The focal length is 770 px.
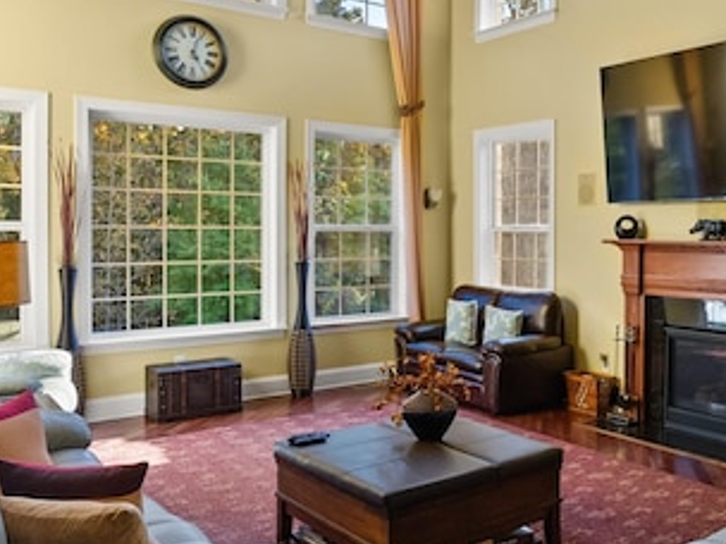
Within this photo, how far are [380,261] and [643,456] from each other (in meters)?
3.45

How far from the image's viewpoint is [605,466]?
14.8 feet

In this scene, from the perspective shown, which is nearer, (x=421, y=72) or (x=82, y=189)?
(x=82, y=189)

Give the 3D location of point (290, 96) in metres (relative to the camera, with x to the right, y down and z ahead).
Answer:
(-0.60, -1.52, 6.82)

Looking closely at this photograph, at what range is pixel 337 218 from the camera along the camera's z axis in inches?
283

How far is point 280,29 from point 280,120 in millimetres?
781

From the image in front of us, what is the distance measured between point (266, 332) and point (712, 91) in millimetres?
4046

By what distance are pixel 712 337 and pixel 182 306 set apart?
13.5ft

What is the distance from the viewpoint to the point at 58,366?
5129 mm

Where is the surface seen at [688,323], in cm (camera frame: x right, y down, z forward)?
(234, 37, 527)

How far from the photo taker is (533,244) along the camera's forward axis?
684 cm

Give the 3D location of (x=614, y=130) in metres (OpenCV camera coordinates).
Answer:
(1.94, -1.10, 5.69)

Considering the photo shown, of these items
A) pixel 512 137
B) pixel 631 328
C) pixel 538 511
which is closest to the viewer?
pixel 538 511

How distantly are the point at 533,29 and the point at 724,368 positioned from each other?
3.37 meters

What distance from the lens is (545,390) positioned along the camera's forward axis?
19.8 ft

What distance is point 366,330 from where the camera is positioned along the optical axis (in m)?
7.26

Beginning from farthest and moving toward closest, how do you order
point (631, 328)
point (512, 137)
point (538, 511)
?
point (512, 137), point (631, 328), point (538, 511)

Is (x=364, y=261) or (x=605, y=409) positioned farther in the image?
(x=364, y=261)

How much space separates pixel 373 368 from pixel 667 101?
3592 mm

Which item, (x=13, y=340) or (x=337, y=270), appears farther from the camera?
(x=337, y=270)

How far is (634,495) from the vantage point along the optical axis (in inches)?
157

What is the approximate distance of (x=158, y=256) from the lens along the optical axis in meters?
6.49

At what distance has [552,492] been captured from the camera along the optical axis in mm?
3219
